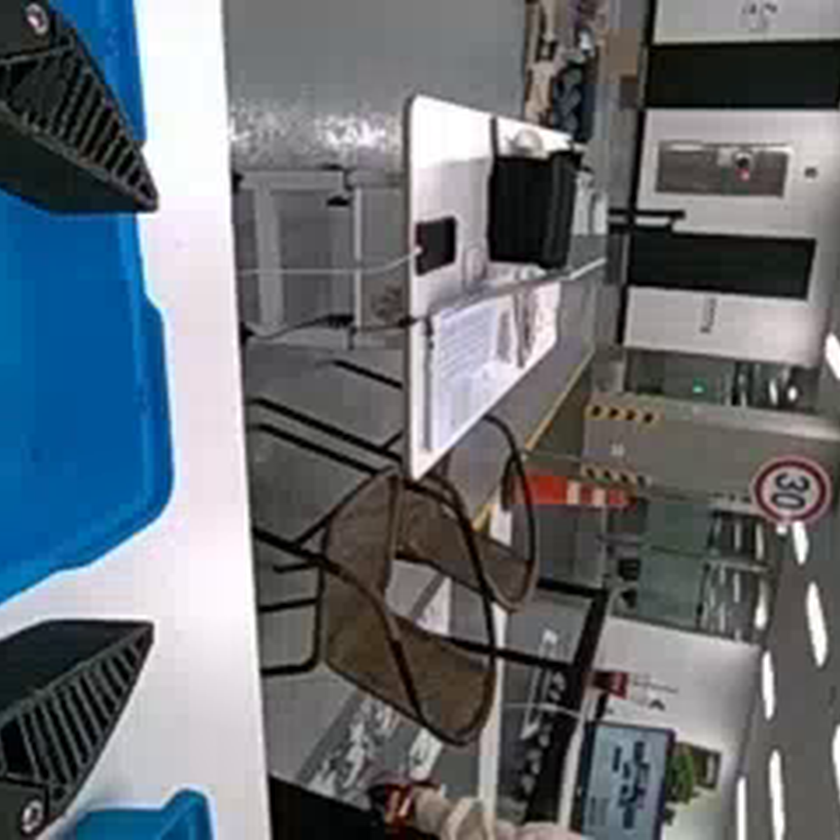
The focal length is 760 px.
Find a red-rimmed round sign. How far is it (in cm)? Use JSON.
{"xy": [789, 488], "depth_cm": 472.6}
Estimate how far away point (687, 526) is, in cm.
997.7
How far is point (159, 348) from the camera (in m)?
0.417
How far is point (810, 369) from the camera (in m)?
9.080
